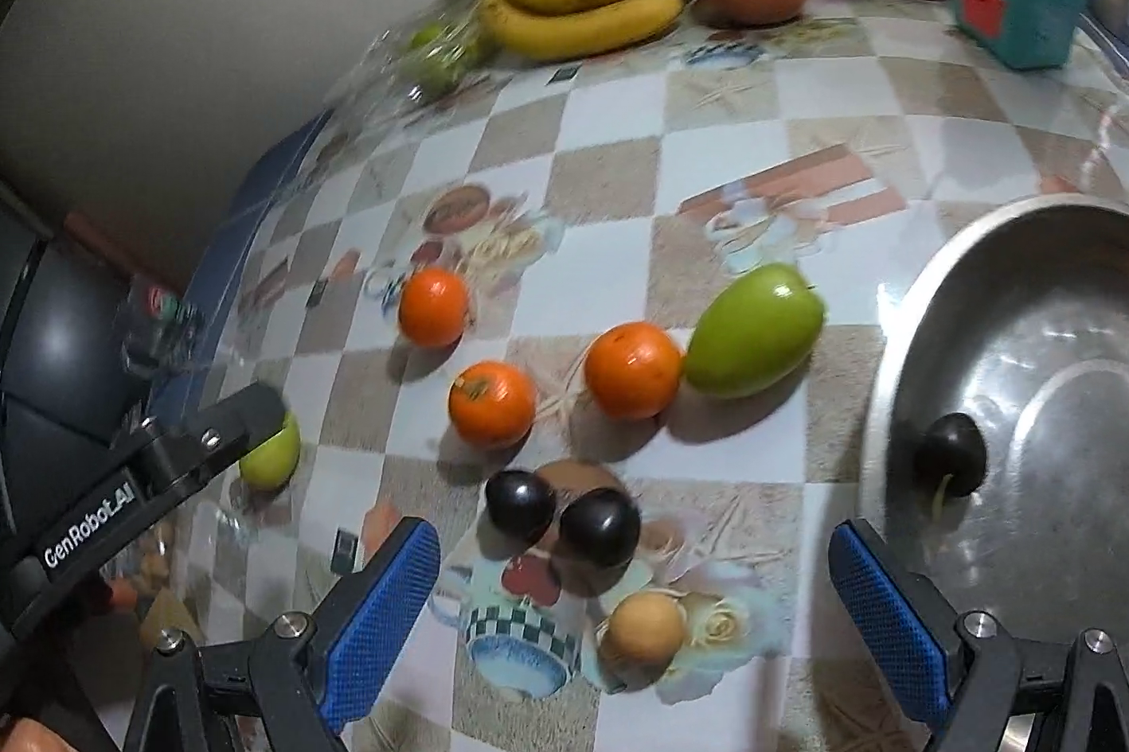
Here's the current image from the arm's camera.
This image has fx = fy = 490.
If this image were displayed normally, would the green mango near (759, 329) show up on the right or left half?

right

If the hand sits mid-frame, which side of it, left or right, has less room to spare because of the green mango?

right

